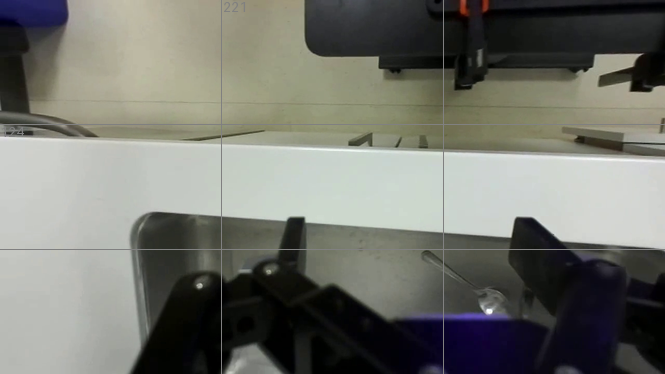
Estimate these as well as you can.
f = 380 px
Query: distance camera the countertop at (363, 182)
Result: Approximately 0.472 m.
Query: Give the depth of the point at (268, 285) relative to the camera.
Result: Approximately 0.107 m.
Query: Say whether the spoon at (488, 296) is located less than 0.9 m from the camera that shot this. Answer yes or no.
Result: Yes.
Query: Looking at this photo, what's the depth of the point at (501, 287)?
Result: Approximately 0.619 m.
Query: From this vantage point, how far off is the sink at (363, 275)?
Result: Approximately 0.663 m.
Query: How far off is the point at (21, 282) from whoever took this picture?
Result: Approximately 0.609 m.
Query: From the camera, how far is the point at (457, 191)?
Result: Approximately 0.454 m.
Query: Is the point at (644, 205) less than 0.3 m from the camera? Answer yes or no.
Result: No.
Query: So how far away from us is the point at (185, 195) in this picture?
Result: Approximately 0.520 m.
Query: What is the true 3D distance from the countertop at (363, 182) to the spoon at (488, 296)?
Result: Approximately 0.315 m.
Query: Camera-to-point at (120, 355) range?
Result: Approximately 0.602 m.
